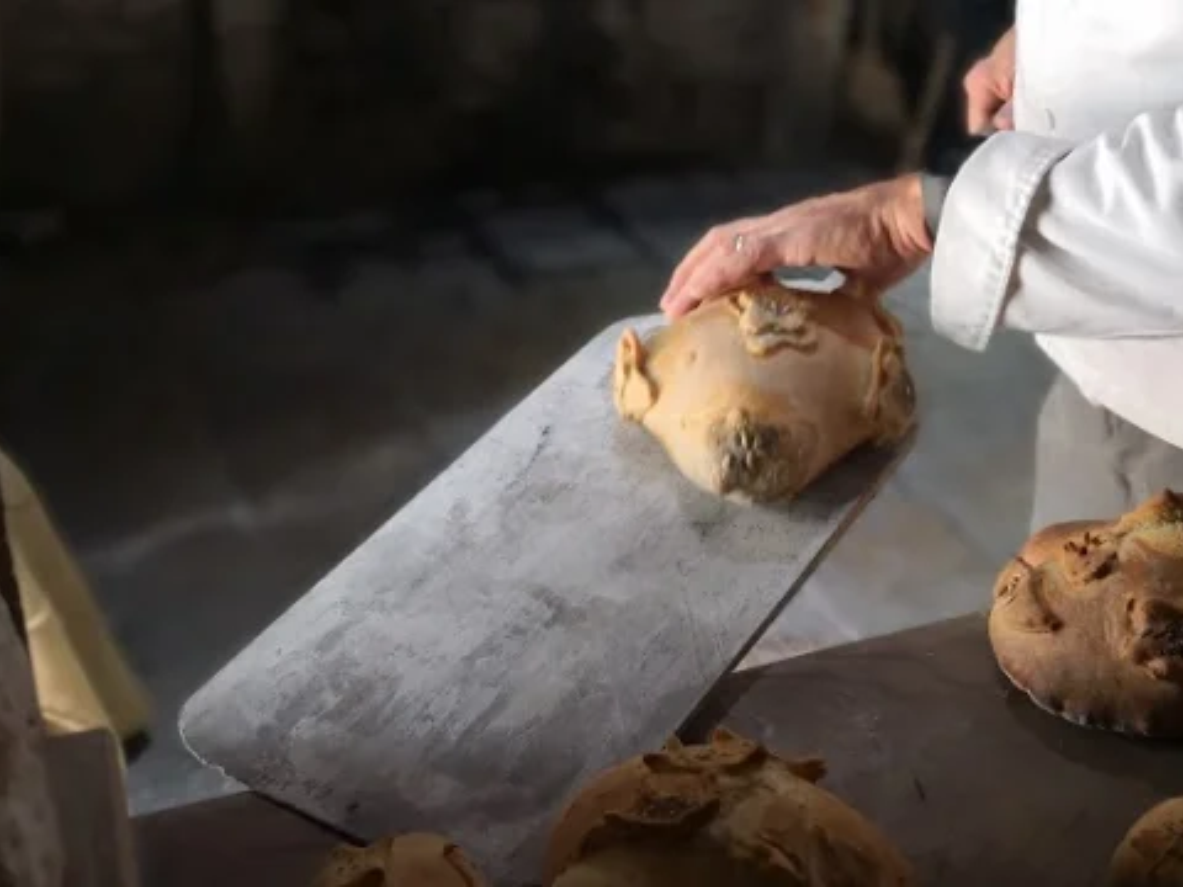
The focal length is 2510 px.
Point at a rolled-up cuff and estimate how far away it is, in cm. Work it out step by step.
Location: (987, 232)
Edge pixels: (950, 338), (1021, 134)
Span in pixels = sqrt((1021 - 950)^2 + (338 - 134)^2) = 216 px
Physical span ≈ 14.2 cm
Distance from the camera = focal length * physical span / span in pixels = 2510 * 14.2 / 216 = 165.0 cm
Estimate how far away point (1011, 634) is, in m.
1.555
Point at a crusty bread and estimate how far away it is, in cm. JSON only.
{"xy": [1154, 622], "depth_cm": 148.3}
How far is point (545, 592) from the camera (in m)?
1.655
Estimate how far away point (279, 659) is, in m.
1.593
